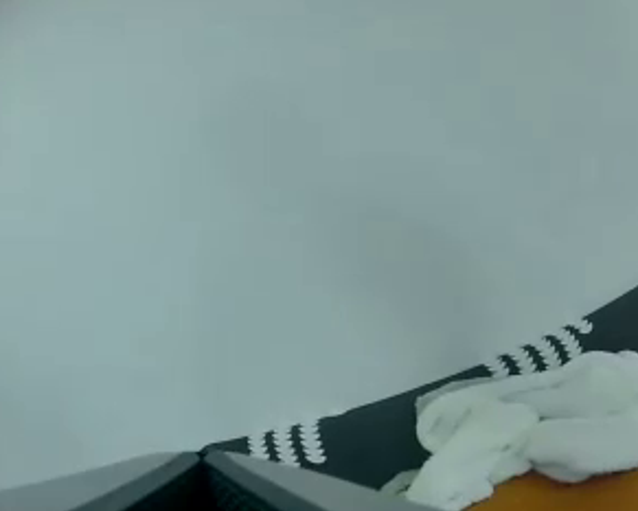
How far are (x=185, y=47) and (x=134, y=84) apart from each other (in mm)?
169

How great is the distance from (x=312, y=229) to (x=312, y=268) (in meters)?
0.089

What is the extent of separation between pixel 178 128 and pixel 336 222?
452 mm

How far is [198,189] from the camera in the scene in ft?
2.516

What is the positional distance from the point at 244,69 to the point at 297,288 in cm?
55.5

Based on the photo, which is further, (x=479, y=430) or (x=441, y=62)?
(x=441, y=62)

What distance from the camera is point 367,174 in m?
0.787

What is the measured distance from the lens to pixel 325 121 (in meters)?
0.786

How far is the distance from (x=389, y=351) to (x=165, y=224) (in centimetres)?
61.0

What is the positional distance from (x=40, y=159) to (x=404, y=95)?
1.002m

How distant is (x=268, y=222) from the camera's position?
77.2 cm

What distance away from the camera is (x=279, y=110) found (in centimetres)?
78.2

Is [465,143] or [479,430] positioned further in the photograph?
[465,143]

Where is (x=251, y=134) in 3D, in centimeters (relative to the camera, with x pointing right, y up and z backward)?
(-15.0, 28.9, -77.7)

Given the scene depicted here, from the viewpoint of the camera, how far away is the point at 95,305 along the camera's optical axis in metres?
0.740

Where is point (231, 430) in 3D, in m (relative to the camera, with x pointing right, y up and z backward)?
(-0.198, -0.436, -0.747)

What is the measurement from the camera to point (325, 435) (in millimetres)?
706

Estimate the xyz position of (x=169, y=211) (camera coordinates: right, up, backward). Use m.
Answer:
(-0.355, 0.114, -0.761)

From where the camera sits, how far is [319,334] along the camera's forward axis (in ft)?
2.521

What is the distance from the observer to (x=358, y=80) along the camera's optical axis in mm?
793

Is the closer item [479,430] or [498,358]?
[479,430]
